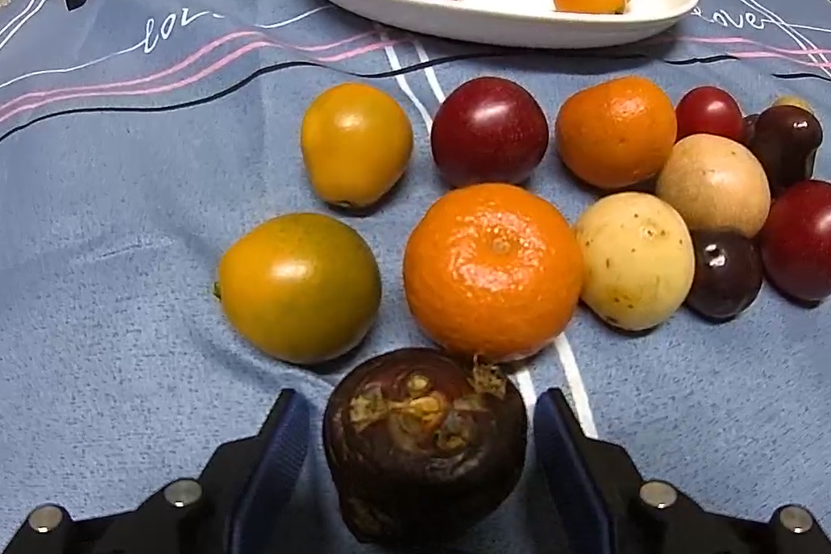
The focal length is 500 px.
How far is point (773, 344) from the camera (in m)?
0.132
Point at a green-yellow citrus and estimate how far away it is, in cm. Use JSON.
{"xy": [297, 288], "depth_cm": 11.0}
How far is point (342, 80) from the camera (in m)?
0.203
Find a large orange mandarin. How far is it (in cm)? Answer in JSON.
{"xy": [491, 272], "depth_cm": 11.0}
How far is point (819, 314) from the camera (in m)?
0.138
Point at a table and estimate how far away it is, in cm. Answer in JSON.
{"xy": [18, 258], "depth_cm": 14.8}
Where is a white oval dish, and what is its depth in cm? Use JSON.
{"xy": [499, 16], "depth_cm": 18.5}
